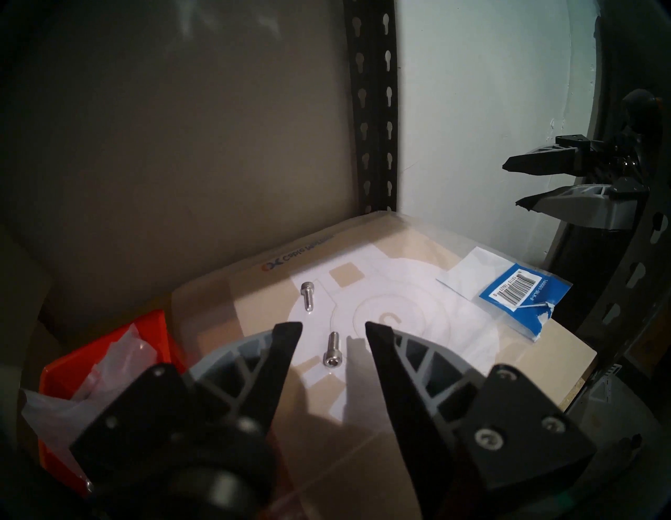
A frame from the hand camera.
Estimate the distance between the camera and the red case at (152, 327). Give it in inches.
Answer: 5.7
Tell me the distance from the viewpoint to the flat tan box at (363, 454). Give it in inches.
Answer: 4.2
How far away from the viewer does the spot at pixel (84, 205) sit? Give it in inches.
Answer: 8.1
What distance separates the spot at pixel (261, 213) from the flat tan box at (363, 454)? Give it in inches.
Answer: 10.6
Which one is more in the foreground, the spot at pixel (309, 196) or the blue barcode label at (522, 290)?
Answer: blue barcode label at (522, 290)
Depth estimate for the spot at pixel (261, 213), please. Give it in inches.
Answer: 12.1
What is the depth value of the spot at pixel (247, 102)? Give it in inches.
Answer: 9.4
